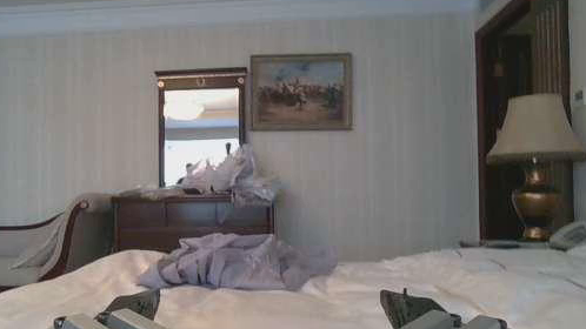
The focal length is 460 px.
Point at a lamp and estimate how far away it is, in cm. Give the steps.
Pixel: (537, 136)
Edge pixels: (510, 99), (559, 207)
Apparent size = sqrt((559 - 510)^2 + (207 - 99)^2) = 119 px
Real size ≈ 57.7 cm
Depth = focal length * real size / apparent size = 460 * 57.7 / 119 = 223.0 cm
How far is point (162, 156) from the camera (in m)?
3.711
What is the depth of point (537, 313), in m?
0.697
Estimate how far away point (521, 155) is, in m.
2.185
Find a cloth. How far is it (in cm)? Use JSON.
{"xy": [259, 262], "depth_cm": 121.6}
